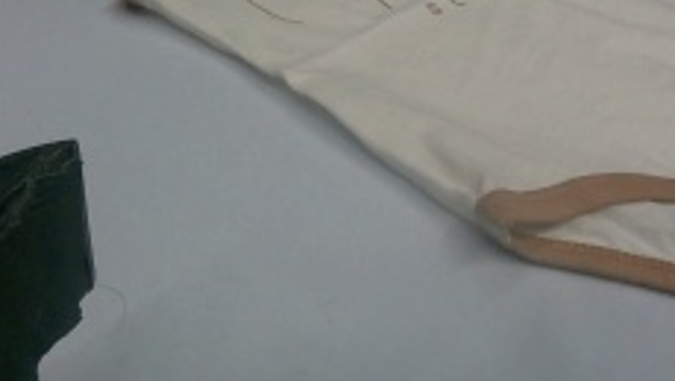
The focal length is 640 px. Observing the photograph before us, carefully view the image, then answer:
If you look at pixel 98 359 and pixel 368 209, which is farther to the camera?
pixel 368 209

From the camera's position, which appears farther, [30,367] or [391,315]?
[391,315]

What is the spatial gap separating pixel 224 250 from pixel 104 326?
0.119ft

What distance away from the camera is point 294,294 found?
0.551 feet

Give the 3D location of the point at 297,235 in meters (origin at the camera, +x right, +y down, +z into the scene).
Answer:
(-0.011, 0.013, 0.182)

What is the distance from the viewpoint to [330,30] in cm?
26.4

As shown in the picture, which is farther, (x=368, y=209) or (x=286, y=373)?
(x=368, y=209)

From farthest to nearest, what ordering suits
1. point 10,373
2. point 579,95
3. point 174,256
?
point 579,95 > point 174,256 > point 10,373

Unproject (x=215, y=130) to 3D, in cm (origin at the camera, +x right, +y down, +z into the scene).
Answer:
(-4.1, -2.1, 21.5)

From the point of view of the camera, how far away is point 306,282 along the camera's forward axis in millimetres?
171

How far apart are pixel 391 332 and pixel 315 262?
0.095ft

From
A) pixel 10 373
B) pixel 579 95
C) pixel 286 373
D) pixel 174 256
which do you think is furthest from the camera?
pixel 579 95

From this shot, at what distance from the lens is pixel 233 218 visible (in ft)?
0.612

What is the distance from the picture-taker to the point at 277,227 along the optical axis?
185 millimetres

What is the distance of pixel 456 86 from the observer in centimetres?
23.7

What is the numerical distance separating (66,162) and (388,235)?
4.46 inches

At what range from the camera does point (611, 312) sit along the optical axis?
16.8 centimetres

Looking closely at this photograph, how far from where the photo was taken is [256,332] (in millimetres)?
159

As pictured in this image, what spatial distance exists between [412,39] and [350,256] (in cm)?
11.9

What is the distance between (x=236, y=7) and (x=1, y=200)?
0.218 metres

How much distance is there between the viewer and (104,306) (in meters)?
0.163

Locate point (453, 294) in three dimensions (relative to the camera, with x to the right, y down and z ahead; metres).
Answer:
(0.031, 0.027, 0.170)

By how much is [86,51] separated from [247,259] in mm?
128
